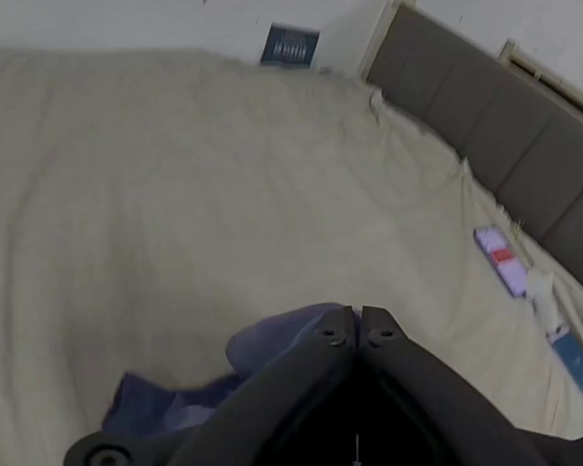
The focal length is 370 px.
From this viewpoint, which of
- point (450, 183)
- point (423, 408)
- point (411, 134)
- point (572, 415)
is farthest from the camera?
point (411, 134)

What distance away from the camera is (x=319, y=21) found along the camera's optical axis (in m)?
1.02

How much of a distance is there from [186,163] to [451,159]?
0.60 meters

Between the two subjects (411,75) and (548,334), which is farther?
(411,75)

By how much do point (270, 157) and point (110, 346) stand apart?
44.2cm

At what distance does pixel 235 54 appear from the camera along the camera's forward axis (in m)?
1.01

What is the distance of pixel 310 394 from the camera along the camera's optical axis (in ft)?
0.26

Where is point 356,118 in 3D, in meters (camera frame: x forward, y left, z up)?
(0.886, -0.163, 0.290)

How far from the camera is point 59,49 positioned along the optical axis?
787 millimetres

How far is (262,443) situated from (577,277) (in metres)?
0.79

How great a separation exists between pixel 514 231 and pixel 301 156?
0.48 meters

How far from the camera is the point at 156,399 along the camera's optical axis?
34.8 cm

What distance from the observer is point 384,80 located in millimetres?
1039

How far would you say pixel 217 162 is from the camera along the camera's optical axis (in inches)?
24.70

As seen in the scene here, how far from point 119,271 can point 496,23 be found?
5.539 feet

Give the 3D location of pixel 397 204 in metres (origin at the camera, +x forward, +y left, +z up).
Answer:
(0.682, -0.202, 0.051)

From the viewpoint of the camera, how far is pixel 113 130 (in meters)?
0.60

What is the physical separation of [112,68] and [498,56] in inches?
65.48

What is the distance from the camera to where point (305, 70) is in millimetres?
1053

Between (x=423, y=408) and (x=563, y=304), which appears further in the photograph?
(x=563, y=304)

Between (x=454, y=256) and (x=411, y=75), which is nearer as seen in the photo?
(x=454, y=256)

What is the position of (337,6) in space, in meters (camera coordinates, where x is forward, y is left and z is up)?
(0.992, -0.126, 0.708)

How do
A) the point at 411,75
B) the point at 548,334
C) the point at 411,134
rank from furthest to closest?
the point at 411,75 > the point at 411,134 > the point at 548,334
